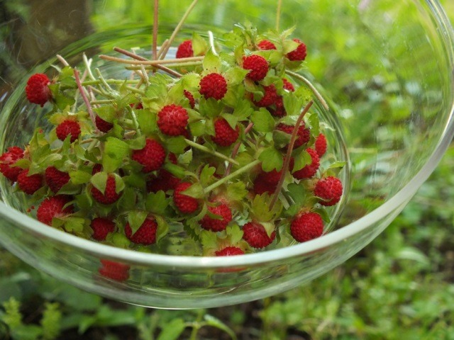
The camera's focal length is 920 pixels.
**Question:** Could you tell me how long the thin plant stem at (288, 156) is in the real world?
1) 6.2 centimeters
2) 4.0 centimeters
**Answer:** 2)

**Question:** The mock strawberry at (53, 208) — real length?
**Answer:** 1.3 centimeters

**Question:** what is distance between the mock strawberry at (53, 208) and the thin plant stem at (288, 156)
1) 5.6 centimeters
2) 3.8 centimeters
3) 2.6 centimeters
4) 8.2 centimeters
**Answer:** 4)

